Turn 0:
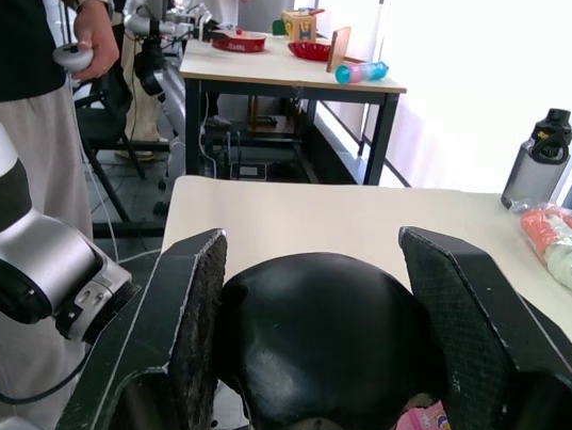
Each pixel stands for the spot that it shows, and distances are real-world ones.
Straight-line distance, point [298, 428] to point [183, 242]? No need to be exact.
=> Approx. 0.04 m
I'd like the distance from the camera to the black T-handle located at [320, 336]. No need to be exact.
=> Approx. 0.07 m
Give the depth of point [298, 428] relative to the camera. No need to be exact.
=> Approx. 0.06 m
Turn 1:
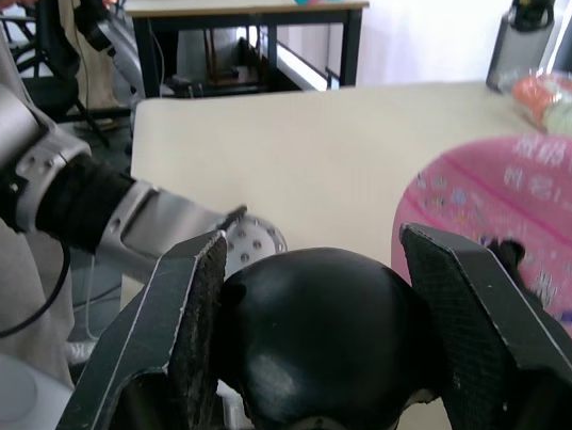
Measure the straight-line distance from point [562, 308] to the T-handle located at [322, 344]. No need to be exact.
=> Approx. 0.20 m
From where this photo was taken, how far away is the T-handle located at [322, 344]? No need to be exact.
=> Approx. 0.07 m
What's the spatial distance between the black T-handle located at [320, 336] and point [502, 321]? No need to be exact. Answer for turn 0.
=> Approx. 0.03 m
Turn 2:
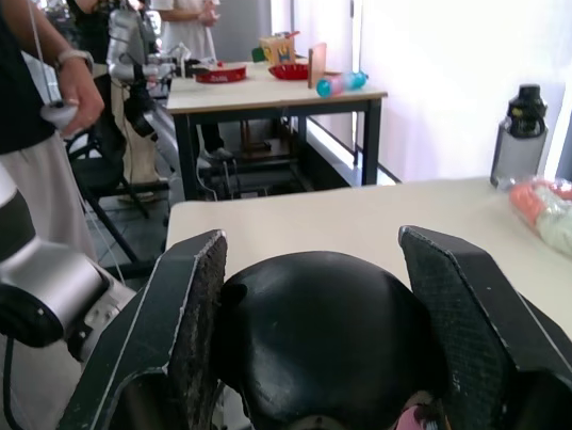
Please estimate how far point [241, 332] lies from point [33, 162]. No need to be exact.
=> Approx. 0.85 m
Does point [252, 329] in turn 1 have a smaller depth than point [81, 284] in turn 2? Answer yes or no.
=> Yes
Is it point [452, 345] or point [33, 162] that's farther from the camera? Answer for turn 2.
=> Point [33, 162]
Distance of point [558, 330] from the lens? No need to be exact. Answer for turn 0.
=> Approx. 0.06 m
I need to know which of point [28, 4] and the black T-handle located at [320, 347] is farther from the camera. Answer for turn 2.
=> Point [28, 4]
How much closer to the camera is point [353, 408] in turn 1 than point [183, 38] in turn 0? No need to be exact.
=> 1.64 m
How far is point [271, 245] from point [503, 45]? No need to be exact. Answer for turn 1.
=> Approx. 0.69 m
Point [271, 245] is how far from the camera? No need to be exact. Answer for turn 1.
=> Approx. 0.26 m
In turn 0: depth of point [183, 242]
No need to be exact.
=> Approx. 0.09 m
